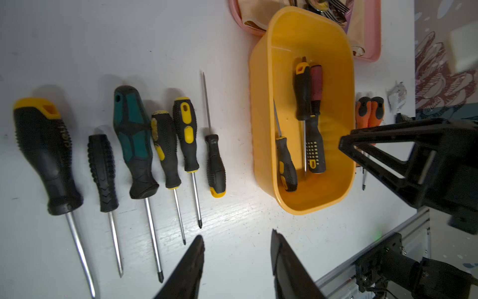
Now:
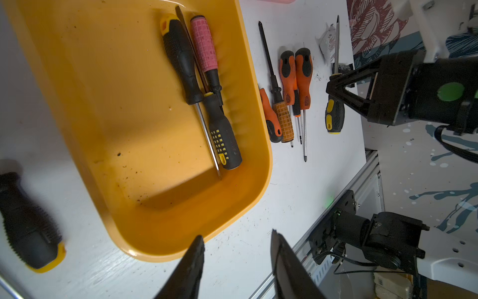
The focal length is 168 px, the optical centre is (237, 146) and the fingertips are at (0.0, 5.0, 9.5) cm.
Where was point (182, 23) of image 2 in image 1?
[309, 69]
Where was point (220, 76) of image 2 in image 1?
[321, 105]
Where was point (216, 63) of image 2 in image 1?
[321, 97]
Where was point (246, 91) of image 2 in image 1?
[338, 119]
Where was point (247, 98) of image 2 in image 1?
[338, 124]
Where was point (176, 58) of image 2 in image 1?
[299, 90]
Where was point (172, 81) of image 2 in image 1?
[291, 102]
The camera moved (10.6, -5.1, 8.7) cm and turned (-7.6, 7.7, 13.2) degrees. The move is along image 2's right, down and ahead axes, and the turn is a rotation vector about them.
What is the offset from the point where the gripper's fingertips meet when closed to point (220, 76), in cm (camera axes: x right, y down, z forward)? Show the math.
In image 1: (321, 105)
Lens distortion: small
Corrected for the turn = (321, 105) rotated by (7.6, -7.7, -13.2) degrees = (284, 68)
Parallax in x = 284 - 220 = 64 px
Pixels from centre = 284 - 237 = 47 px
Depth = (focal length * move right - pixels from centre * move ahead) / parallax = (168 * 10.6 - 47 * 8.7) / 64 = (1780.8 - 408.9) / 64 = 1371.9 / 64 = 21.4 cm
Right of the camera: about -2.3 cm
Down from the camera: about -8.4 cm
From the fingertips = (right, down, depth) - fingertips = (-2.3, -8.4, 21.4) - (0.0, 5.0, 9.5) = (-2.3, -13.4, 11.9) cm
If I closed now, would that point be between the fingertips? no
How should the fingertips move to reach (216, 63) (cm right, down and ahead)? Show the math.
In image 1: (321, 97)
Lens distortion: small
Corrected for the turn = (321, 97) rotated by (7.6, -7.7, -13.2) degrees = (283, 59)
Parallax in x = 283 - 216 = 67 px
Pixels from centre = 283 - 237 = 46 px
Depth = (focal length * move right - pixels from centre * move ahead) / parallax = (168 * 10.6 - 46 * 8.7) / 67 = (1780.8 - 400.2) / 67 = 1380.6 / 67 = 20.6 cm
Right of the camera: about -2.6 cm
Down from the camera: about -9.5 cm
From the fingertips = (right, down, depth) - fingertips = (-2.6, -9.5, 20.6) - (0.0, 5.0, 9.5) = (-2.6, -14.5, 11.1) cm
If I closed now, would that point be between the fingertips? no
